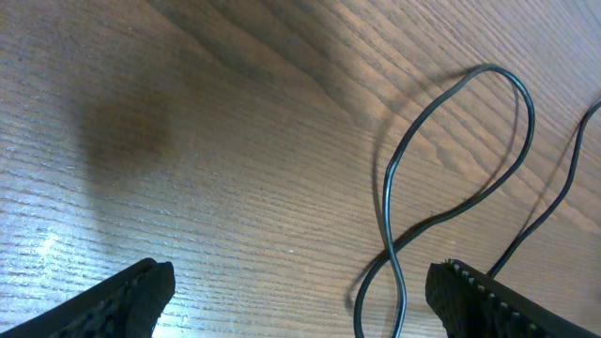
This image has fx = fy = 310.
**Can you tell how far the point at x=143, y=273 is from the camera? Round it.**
Approximately 8 centimetres.

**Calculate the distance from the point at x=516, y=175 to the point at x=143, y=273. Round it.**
Approximately 31 centimetres.

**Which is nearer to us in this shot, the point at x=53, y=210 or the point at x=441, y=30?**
The point at x=53, y=210.

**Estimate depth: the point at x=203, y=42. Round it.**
Approximately 14 centimetres.

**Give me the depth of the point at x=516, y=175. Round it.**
Approximately 28 centimetres.

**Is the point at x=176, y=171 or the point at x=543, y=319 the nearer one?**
The point at x=543, y=319.

